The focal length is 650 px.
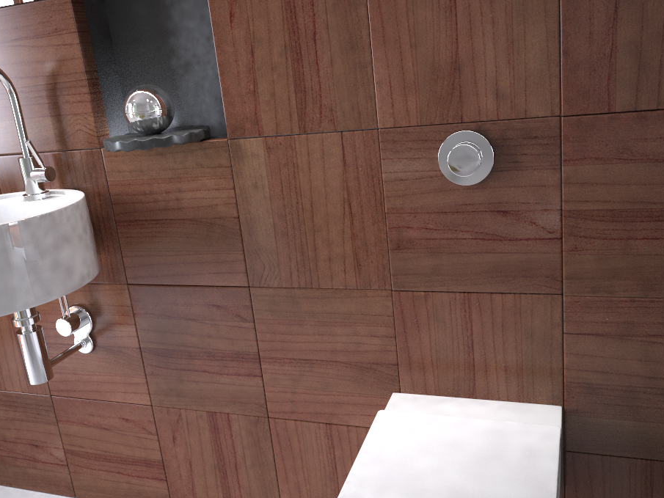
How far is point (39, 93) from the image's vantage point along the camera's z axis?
1.43 meters

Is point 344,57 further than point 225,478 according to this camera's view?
No

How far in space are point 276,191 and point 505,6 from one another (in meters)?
0.54

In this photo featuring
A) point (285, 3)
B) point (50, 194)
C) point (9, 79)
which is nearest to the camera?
point (285, 3)

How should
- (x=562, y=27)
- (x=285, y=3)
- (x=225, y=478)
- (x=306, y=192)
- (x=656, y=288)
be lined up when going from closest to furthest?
(x=562, y=27)
(x=656, y=288)
(x=285, y=3)
(x=306, y=192)
(x=225, y=478)

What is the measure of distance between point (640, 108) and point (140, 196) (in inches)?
39.0

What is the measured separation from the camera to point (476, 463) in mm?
1056

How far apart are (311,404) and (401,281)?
0.37 m

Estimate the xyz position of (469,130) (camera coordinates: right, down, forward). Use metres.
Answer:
(0.24, -0.21, 1.13)

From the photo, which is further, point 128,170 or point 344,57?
point 128,170

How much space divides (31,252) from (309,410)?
662 mm

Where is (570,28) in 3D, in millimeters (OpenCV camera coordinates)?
(379, -350, 1037)

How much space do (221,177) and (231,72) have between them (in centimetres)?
21

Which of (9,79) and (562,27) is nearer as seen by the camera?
(562,27)

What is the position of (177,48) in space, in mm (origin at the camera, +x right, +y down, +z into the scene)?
(-337, -439, 1410)

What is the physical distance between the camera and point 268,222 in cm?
133

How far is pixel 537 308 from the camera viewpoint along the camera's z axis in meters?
1.20

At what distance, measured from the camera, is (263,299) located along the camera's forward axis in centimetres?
139

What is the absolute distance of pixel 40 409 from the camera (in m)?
1.73

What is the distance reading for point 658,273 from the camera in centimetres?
110

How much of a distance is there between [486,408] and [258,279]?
53cm

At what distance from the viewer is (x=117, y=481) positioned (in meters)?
1.71

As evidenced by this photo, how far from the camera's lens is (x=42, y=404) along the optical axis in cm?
172
